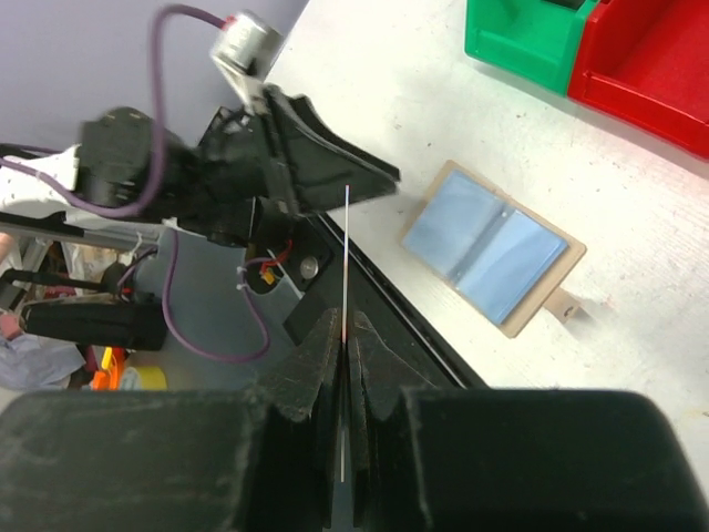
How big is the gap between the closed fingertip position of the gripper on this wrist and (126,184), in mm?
236

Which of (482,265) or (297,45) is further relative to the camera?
(297,45)

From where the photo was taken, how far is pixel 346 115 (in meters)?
0.569

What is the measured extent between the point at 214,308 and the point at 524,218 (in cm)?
48.0

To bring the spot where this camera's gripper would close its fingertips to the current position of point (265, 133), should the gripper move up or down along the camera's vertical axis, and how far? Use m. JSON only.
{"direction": "up", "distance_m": 0.117}

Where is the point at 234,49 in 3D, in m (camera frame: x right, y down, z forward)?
(-0.089, -0.163, 0.328)

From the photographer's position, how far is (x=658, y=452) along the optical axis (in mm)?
31

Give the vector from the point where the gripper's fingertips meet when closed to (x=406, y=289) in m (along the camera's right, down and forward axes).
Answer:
(0.061, 0.009, 0.325)

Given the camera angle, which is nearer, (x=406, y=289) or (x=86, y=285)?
(x=406, y=289)

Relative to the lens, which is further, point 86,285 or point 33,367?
point 33,367

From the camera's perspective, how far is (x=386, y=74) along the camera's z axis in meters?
0.537

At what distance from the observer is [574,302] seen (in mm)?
336

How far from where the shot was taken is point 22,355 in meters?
2.201

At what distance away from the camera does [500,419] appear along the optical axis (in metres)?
0.032

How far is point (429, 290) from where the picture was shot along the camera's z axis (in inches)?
18.00

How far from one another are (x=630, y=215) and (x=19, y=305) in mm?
896

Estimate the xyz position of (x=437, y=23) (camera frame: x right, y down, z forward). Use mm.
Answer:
(98, -278, 501)

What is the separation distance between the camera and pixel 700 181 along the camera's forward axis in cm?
32.8

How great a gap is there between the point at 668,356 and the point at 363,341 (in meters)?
0.323

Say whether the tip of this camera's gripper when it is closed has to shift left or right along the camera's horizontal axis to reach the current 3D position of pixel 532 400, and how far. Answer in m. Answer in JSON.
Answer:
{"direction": "right", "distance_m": 0.017}

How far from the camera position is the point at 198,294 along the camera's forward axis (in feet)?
2.340

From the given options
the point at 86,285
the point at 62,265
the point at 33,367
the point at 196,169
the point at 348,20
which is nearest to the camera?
the point at 196,169

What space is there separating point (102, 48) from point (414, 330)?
569 mm

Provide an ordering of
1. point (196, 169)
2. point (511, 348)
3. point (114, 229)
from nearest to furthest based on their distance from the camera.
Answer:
point (196, 169) < point (511, 348) < point (114, 229)

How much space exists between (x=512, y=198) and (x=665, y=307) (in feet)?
0.507

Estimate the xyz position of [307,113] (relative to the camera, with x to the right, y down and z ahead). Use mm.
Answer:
(-42, -141, 408)

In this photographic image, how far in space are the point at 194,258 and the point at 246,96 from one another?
1.522 ft
